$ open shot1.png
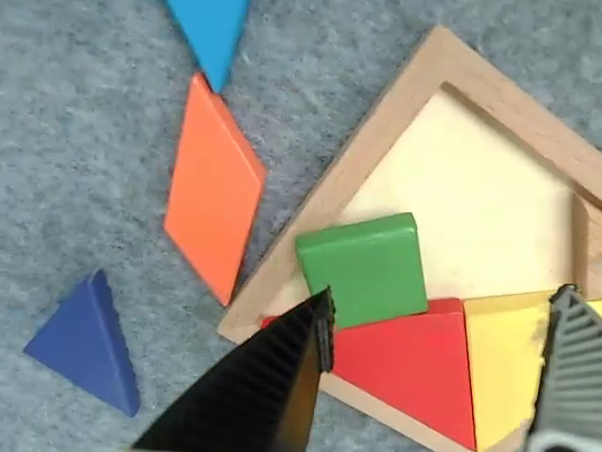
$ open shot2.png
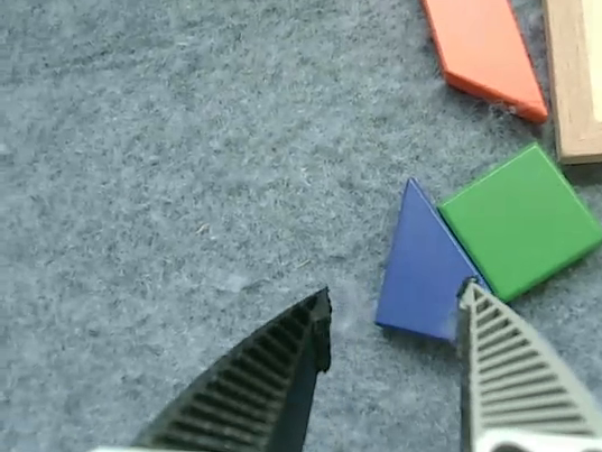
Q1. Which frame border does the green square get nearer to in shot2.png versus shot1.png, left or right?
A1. right

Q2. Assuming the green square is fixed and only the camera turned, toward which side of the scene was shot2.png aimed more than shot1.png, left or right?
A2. left

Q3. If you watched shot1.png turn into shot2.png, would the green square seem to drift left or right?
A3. right

